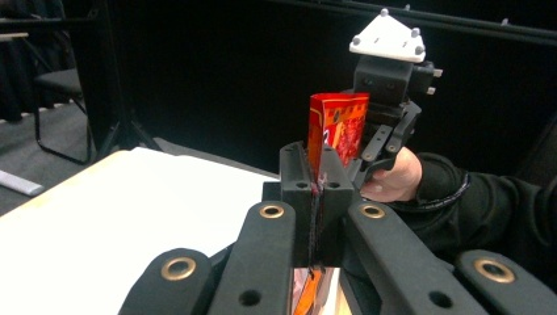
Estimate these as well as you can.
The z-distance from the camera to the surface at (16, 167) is one hundred fifty-seven centimetres.
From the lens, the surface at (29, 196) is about one hundred thirty-seven centimetres away.
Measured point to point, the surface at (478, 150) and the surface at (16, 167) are two hundred thirty centimetres apart.
